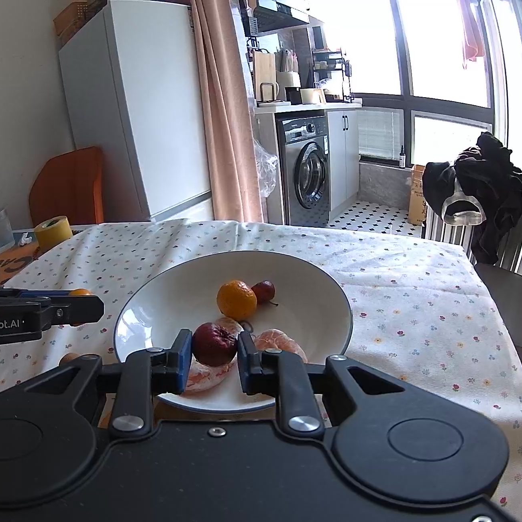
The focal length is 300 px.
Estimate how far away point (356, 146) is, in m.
2.251
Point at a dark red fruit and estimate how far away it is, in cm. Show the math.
Location: (213, 345)
Endpoints: (204, 364), (222, 327)
Size in pixels = √((222 - 204)² + (364 - 327)²) = 41 px
Real size ≈ 1.8 cm
Distance = focal length × real size / size in pixels = 300 × 1.8 / 41 = 13.2 cm
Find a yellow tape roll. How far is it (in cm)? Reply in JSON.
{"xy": [52, 231], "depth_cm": 53.4}
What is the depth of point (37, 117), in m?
1.078
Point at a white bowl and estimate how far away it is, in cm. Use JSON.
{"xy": [313, 314], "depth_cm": 26.3}
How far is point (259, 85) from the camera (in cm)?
144.3
